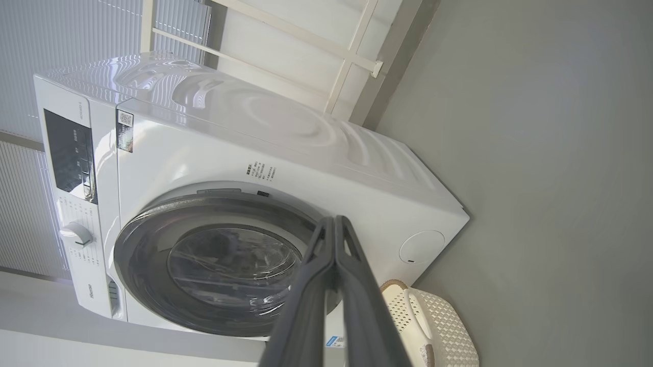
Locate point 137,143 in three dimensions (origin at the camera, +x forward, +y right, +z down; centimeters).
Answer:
(36.0, -27.7, -5.6)

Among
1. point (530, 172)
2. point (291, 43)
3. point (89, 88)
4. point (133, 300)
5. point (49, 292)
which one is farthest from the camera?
point (49, 292)

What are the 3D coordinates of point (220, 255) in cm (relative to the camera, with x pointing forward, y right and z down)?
(52.2, -22.4, 15.3)

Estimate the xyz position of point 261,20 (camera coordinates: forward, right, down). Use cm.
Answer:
(83.8, -22.2, -54.7)

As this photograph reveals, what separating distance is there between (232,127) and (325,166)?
0.165 metres

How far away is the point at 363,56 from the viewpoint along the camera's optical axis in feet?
3.331

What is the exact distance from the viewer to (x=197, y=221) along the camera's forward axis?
0.417 m

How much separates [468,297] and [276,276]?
403 mm

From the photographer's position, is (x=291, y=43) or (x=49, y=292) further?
(x=49, y=292)

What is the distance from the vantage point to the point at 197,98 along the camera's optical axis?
442 mm

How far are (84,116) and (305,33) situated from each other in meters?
0.755

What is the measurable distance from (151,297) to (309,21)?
0.972 metres

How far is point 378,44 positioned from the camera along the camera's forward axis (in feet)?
3.313

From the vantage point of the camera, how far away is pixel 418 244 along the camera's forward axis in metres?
0.533

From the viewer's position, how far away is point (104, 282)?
506mm

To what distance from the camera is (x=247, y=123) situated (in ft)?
1.433

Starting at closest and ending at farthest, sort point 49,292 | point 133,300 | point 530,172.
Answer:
point 530,172, point 133,300, point 49,292

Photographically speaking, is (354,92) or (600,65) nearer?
(600,65)

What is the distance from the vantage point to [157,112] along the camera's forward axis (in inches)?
14.13

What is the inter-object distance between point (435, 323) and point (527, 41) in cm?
60.8

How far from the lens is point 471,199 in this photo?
550 millimetres

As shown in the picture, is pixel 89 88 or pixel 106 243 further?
pixel 106 243

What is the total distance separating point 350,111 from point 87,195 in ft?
2.946
